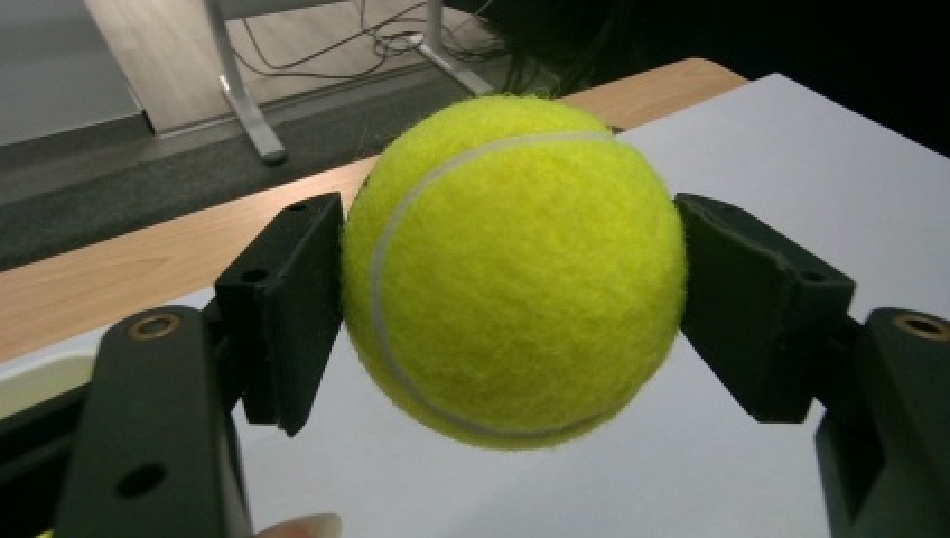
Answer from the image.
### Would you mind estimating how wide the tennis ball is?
0.065 m

